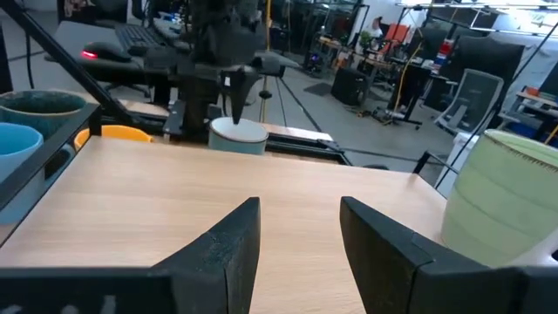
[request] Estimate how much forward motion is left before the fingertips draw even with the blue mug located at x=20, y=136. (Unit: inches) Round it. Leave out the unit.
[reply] 9
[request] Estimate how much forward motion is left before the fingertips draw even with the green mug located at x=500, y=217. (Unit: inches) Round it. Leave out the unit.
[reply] 3
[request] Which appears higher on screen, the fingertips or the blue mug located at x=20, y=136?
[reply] the blue mug located at x=20, y=136
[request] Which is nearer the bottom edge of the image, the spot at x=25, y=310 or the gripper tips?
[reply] the spot at x=25, y=310
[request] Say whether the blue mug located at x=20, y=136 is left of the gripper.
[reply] yes
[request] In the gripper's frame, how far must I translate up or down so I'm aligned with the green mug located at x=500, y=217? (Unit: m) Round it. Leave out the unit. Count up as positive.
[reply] -0.06
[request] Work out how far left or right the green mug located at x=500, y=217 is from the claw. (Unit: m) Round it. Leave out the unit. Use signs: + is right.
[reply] 0.16
